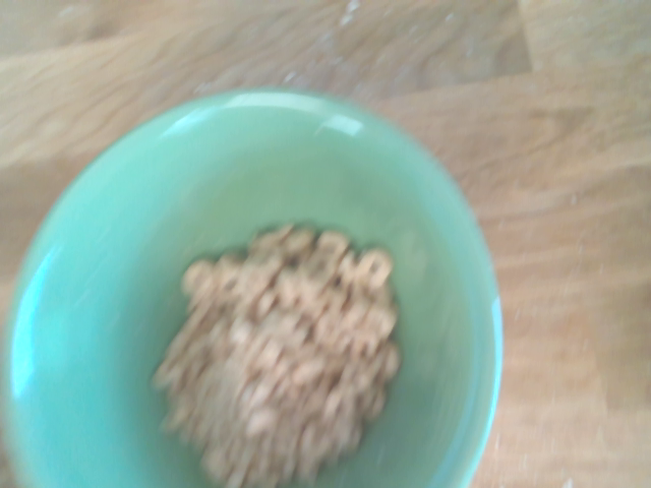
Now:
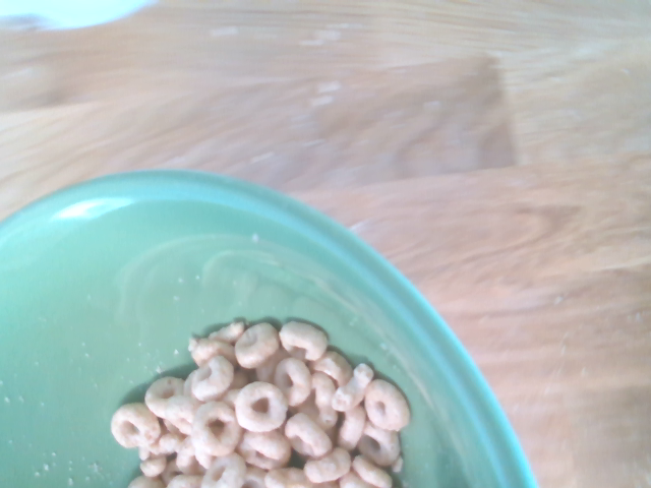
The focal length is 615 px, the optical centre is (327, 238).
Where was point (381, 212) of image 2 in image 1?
[402, 124]
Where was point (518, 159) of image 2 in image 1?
[531, 66]
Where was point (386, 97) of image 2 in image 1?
[402, 14]
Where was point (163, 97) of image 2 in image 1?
[194, 26]
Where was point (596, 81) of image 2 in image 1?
out of view
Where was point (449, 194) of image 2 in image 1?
[465, 104]
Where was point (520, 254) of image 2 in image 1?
[536, 157]
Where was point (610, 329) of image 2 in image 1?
[626, 225]
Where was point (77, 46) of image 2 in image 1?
out of view
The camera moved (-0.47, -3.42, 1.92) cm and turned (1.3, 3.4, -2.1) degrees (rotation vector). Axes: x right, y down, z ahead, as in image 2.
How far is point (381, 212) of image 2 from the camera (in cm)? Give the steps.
In image 1: (402, 124)
Lens distortion: small
With the camera's turn undone = (402, 124) rotated by (-1.3, -3.4, 2.1) degrees = (369, 141)
Disparity in y = 141 − 212 = -71 px
Pixels from centre = 141 − 238 = -97 px
Depth = (focal length × move down − pixels from centre × move ahead) ÷ disparity = (615 × (-3.42) − (-97) × 1.92) ÷ (-71) = (-2103.3 − (-186.24)) ÷ (-71) = -1917.06 ÷ (-71) = 27.0 cm
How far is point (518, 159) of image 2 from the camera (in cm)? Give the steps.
In image 1: (531, 66)
Lens distortion: small
With the camera's turn undone = (531, 66) rotated by (-1.3, -3.4, 2.1) degrees = (496, 91)
Disparity in y = 91 − 159 = -68 px
Pixels from centre = 91 − 238 = -147 px
Depth = (focal length × move down − pixels from centre × move ahead) ÷ disparity = (615 × (-3.42) − (-147) × 1.92) ÷ (-68) = (-2103.3 − (-282.24)) ÷ (-68) = -1821.06 ÷ (-68) = 26.8 cm
